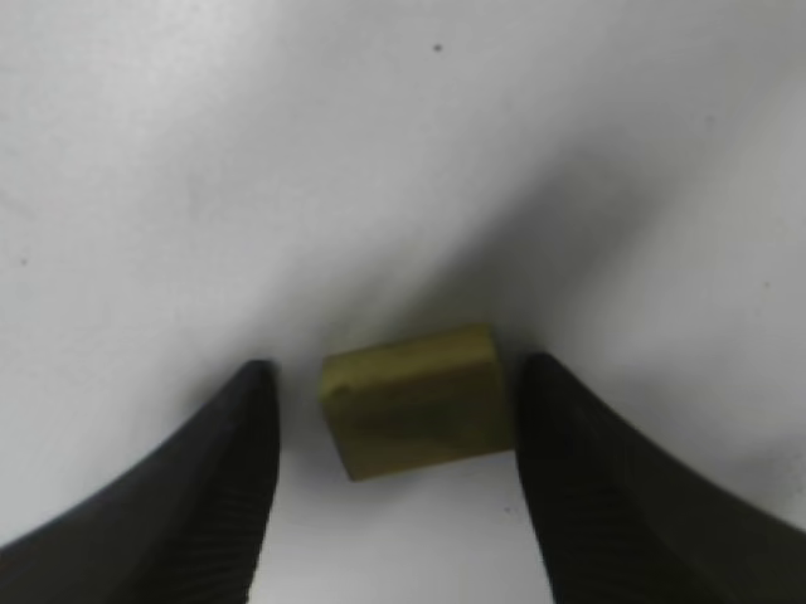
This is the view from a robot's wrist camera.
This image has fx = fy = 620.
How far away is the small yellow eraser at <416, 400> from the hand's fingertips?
1.5 cm

